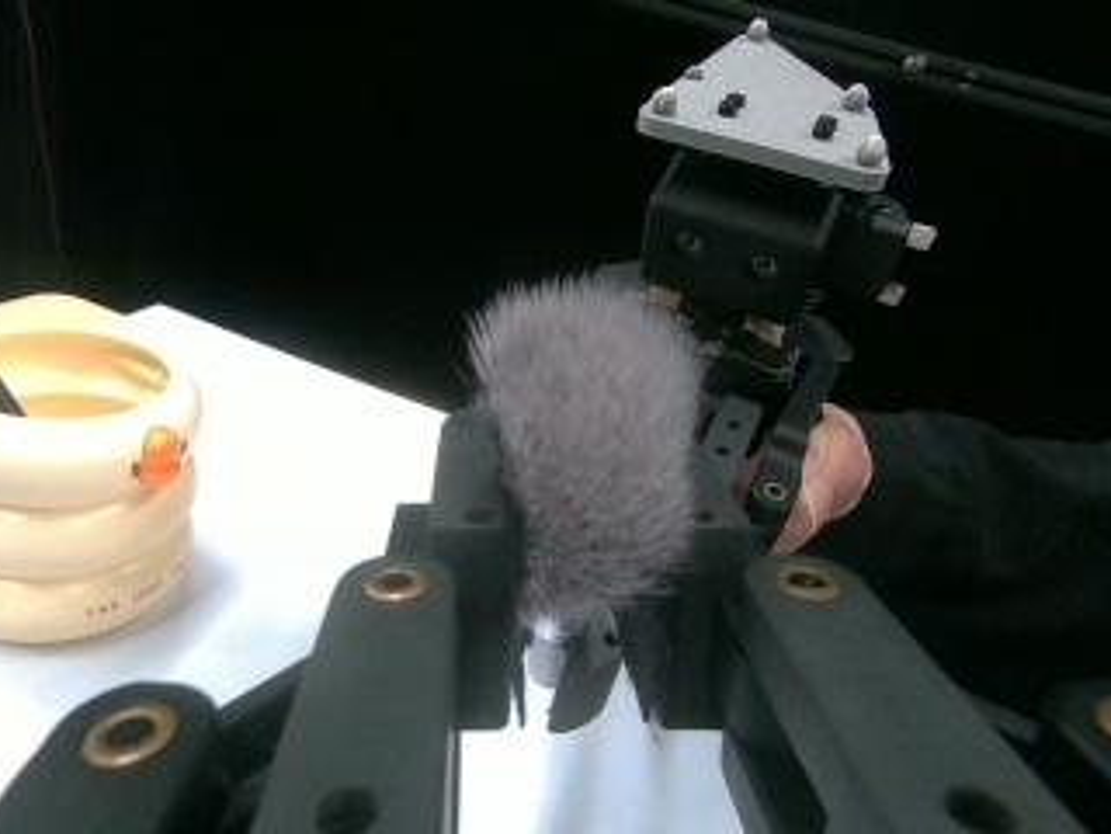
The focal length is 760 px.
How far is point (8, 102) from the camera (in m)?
1.191
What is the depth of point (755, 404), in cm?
18.7
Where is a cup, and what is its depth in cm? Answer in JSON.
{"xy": [53, 491], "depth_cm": 25.5}
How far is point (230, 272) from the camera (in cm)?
118.2
